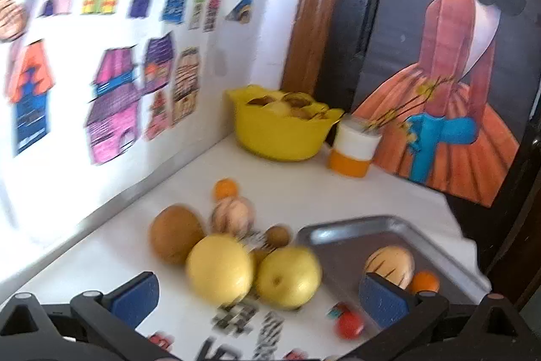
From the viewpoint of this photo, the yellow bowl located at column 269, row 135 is 519 mm away.
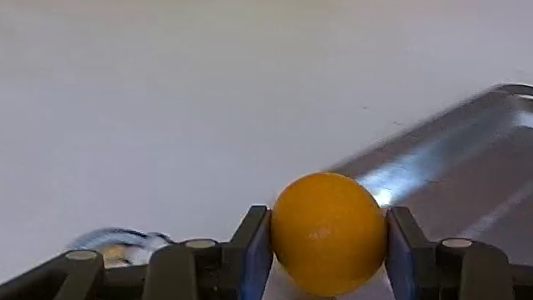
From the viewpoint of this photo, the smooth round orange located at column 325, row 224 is 130 mm away.
